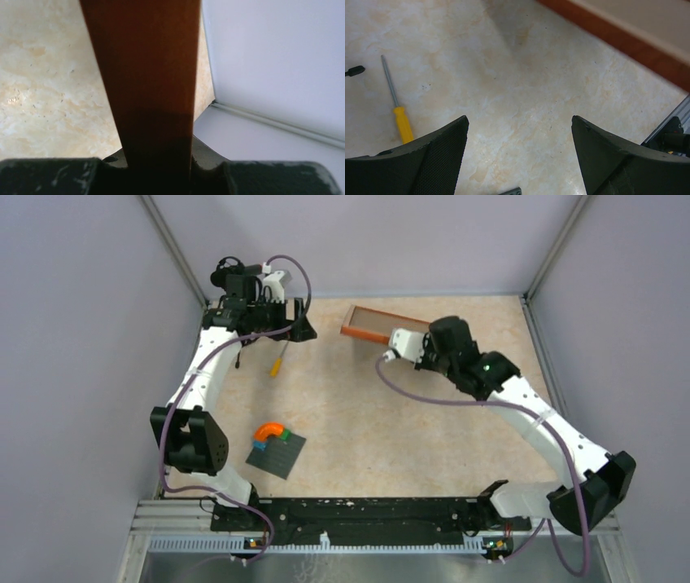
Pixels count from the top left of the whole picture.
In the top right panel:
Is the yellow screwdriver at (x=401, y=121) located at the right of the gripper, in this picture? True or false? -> False
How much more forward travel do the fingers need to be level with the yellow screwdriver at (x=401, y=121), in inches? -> 3.1
